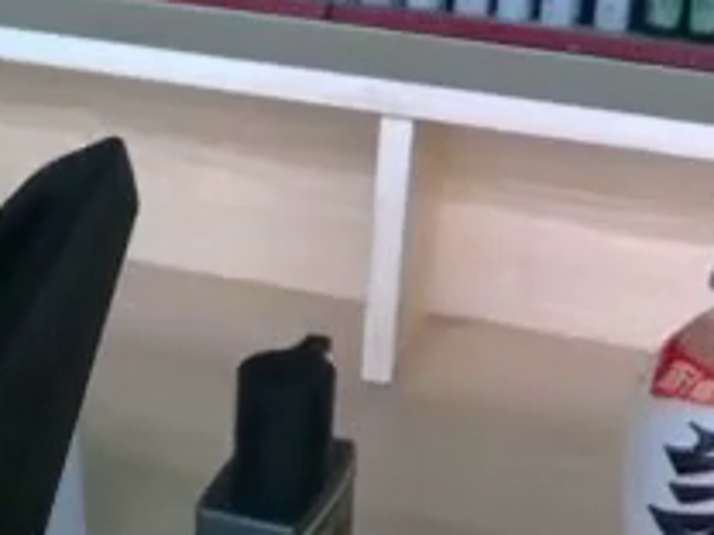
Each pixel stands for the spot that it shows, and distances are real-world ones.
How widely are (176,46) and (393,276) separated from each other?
171mm

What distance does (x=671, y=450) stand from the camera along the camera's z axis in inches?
11.34

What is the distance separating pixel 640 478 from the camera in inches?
11.83

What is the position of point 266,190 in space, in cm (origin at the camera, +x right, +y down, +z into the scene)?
(-5.4, -4.9, 72.3)

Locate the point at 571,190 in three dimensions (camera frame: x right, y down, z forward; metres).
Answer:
(0.129, -0.046, 0.660)

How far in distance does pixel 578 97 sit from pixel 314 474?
11.53 inches

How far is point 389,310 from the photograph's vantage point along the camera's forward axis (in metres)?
0.623

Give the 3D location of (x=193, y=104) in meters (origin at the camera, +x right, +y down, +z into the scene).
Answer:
(-0.099, -0.102, 0.719)

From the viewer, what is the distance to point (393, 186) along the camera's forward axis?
0.594 m

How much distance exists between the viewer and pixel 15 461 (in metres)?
0.094

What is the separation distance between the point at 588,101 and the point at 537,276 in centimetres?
15.5

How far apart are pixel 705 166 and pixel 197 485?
1.073ft

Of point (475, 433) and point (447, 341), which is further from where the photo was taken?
point (447, 341)

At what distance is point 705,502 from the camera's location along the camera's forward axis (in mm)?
283

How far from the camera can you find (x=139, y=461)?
55.9 centimetres

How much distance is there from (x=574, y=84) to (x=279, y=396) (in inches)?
13.06

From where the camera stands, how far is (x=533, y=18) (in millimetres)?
2090

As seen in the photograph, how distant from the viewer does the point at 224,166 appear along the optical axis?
0.727 meters

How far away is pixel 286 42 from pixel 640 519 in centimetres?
42.0

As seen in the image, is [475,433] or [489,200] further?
[489,200]
